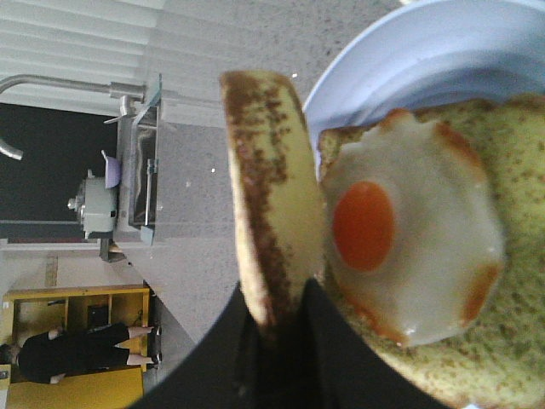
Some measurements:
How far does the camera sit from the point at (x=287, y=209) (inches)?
Looks like 4 inches.
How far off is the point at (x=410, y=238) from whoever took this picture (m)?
Approximately 0.15 meters.
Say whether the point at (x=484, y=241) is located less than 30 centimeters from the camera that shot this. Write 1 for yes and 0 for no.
1
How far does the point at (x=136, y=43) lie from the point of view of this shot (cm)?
The point at (x=136, y=43) sits about 117 centimeters away.
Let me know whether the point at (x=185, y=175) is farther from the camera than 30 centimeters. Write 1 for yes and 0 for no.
1
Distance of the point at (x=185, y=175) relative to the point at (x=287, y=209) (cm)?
They're about 59 centimeters apart.
